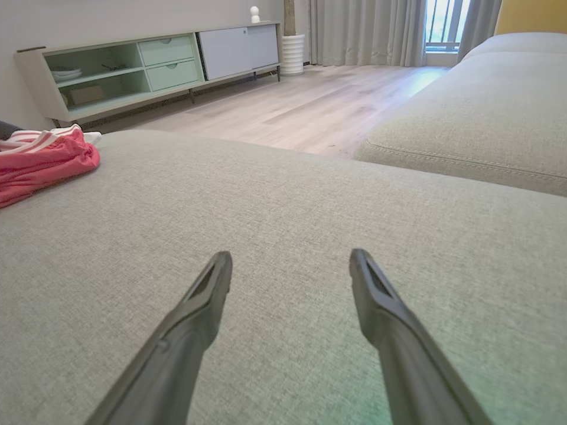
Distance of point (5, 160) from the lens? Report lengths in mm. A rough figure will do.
272 mm
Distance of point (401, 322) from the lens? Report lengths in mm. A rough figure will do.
72 mm
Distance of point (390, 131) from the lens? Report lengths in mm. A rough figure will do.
474 mm
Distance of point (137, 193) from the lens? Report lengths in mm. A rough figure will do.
265 mm
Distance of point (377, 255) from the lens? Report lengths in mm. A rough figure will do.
164 mm
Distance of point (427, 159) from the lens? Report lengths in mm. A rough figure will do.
417 mm
